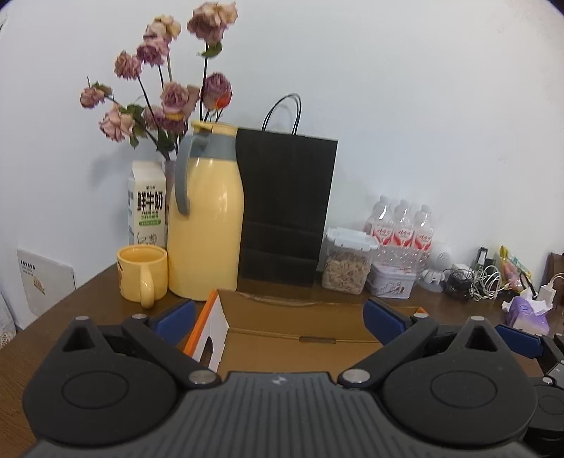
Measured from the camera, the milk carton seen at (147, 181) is 49 centimeters away.
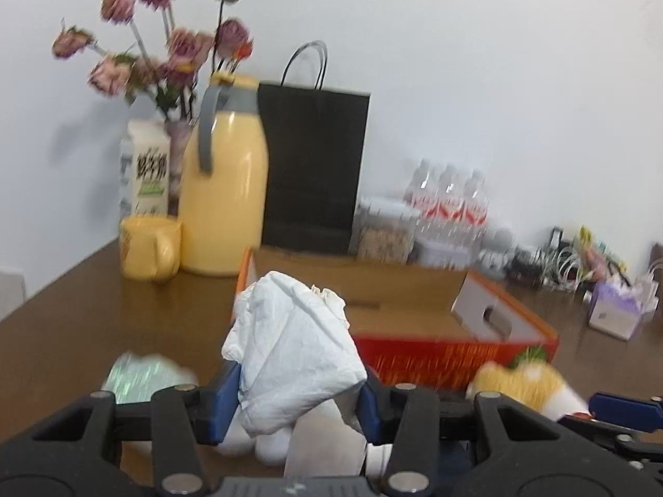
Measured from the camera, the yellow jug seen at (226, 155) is 54 centimeters away.
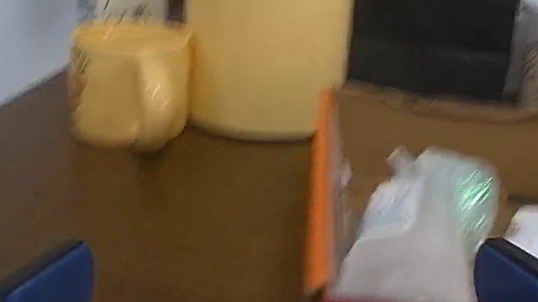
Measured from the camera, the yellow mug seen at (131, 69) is 41 centimeters away.
